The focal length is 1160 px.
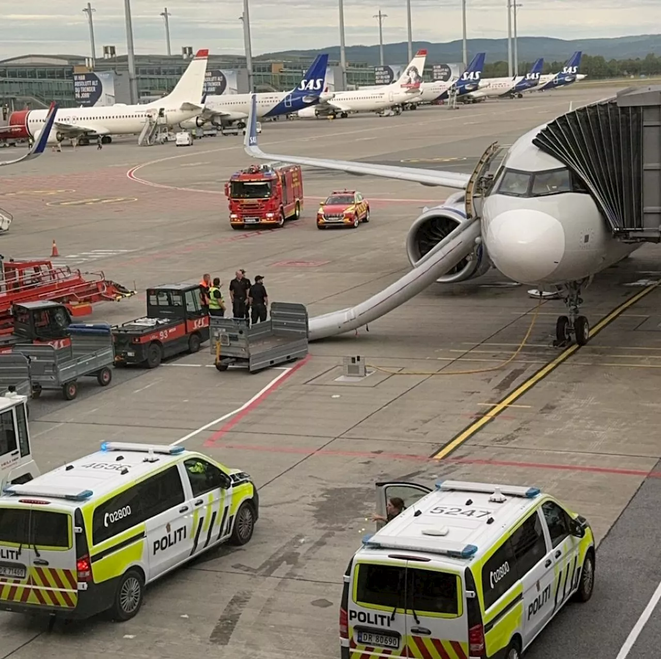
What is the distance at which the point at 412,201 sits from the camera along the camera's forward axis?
6300 centimetres

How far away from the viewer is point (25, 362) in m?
25.3

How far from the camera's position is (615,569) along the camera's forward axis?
51.2 ft

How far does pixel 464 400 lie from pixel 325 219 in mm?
29543

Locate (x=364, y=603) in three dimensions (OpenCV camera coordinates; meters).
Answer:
(0.37, 2.96, 12.55)

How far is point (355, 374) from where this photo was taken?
27.2m

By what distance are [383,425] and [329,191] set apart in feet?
156

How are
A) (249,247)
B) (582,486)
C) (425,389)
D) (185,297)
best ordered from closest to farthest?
1. (582,486)
2. (425,389)
3. (185,297)
4. (249,247)

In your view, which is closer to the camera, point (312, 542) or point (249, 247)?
point (312, 542)

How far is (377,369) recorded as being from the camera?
27.8 metres

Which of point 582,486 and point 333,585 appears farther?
point 582,486

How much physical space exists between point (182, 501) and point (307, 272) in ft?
86.5

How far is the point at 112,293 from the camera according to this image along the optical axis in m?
36.0

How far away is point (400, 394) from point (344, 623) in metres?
12.9

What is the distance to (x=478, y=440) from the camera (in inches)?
856

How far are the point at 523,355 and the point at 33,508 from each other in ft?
52.9

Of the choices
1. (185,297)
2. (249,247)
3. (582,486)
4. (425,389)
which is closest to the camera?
(582,486)

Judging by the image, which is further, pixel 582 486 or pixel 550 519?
pixel 582 486

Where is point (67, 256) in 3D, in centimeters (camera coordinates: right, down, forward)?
(-1097, -305, 4847)

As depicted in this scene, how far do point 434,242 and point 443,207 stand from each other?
1132mm

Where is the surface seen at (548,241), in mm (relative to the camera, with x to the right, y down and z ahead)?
(4778, -1928, 25469)

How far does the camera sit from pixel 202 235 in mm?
53125

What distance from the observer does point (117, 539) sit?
14664 mm
